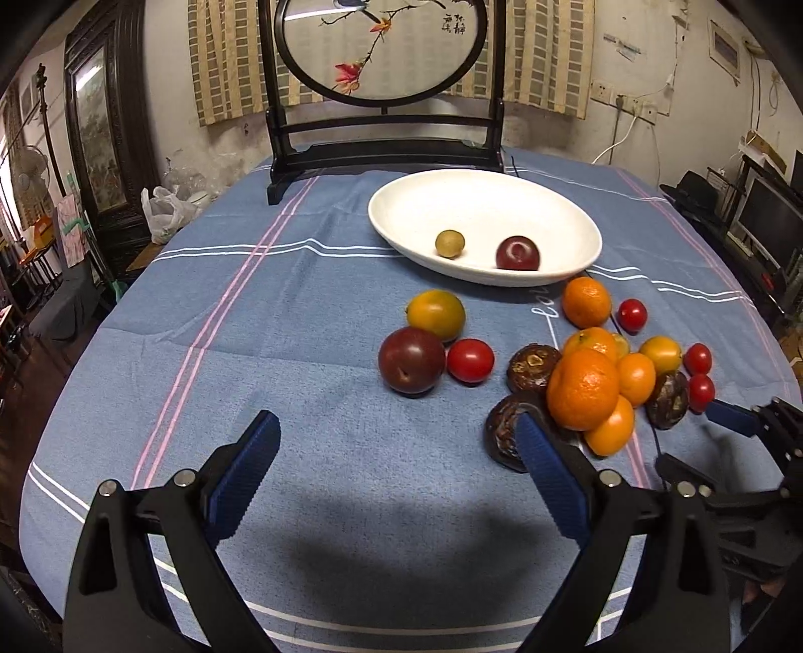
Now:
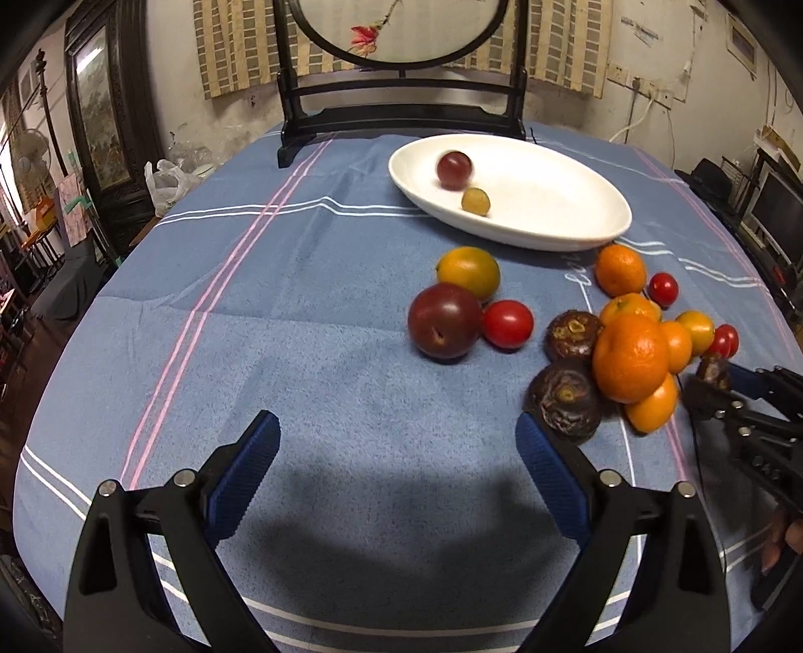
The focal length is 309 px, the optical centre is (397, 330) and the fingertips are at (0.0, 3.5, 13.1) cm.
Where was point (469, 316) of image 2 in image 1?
[431, 356]
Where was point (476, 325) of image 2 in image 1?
[438, 364]
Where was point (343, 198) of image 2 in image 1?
[326, 238]
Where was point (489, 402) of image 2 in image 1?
[451, 431]
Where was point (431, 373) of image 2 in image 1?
[400, 406]
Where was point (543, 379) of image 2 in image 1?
[498, 411]
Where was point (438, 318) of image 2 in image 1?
[403, 359]
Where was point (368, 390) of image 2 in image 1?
[344, 421]
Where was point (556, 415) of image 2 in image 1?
[509, 443]
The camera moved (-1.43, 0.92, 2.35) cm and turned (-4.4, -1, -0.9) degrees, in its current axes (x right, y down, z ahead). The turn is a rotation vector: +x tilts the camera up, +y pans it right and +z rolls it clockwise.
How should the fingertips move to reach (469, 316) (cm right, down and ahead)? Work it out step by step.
Match in image 1: (431, 356)
Lens distortion: small
Corrected for the turn = (431, 356) rotated by (4.4, 1, 0.9) degrees = (436, 333)
Parallax in x = 436 - 469 = -33 px
Pixels from centre = 436 - 397 = 39 px
Depth = (focal length × move right - pixels from centre × move ahead) / parallax = (309 × (-1.43) - 39 × 2.35) / (-33) = (-441.87 - 91.65) / (-33) = -533.52 / (-33) = 16.2 cm
Right of the camera = (x - centre x) × depth / focal length = (469 - 397) × 16.2 / 309 = 3.8 cm
Down from the camera = (y - centre y) × depth / focal length = (316 - 330) × 16.2 / 309 = -0.7 cm
Offset = (right, down, depth) - fingertips = (3.8, -0.7, 16.2) - (0.0, 3.5, 13.1) = (3.8, -4.2, 3.1) cm
If I closed now, would that point be between the fingertips? no
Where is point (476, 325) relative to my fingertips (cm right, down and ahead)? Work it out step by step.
Match in image 1: (438, 364)
Lens distortion: small
Corrected for the turn = (438, 364) rotated by (4.4, 1, 0.9) degrees = (443, 341)
Parallax in x = 443 - 476 = -33 px
Pixels from centre = 443 - 397 = 46 px
Depth = (focal length × move right - pixels from centre × move ahead) / parallax = (309 × (-1.43) - 46 × 2.35) / (-33) = (-441.87 - 108.1) / (-33) = -549.97 / (-33) = 16.7 cm
Right of the camera = (x - centre x) × depth / focal length = (476 - 397) × 16.7 / 309 = 4.3 cm
Down from the camera = (y - centre y) × depth / focal length = (325 - 330) × 16.7 / 309 = -0.3 cm
Offset = (right, down, depth) - fingertips = (4.3, -0.3, 16.7) - (0.0, 3.5, 13.1) = (4.3, -3.8, 3.6) cm
If I closed now, would that point be between the fingertips? no
